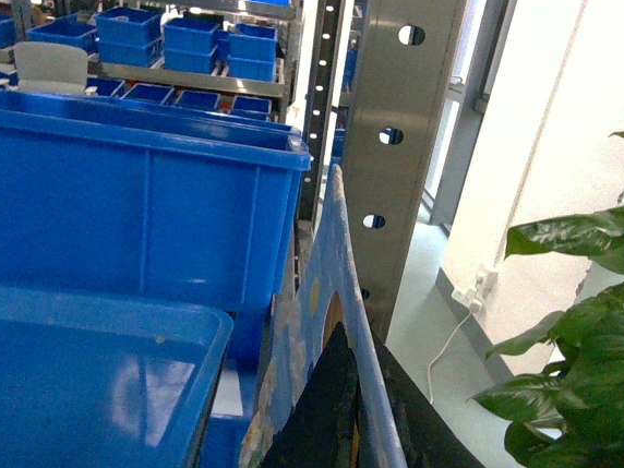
camera to the steel post @ (409, 127) longer than camera to the spot at (151, 311)? Answer yes or no.
No.
Roughly how far is the steel post @ (409, 127) from the spot at (151, 143) in the actual scene, in centimeters?
It's about 23.8 centimeters.
How far from the green plant @ (578, 323) is the spot at (503, 406), in centimeters?
That's roughly 25.6 centimeters.
Tell me how far into the scene the green plant @ (578, 323) sits, measured from the camera. Answer in centimeters.
Roughly 88.6 centimeters.
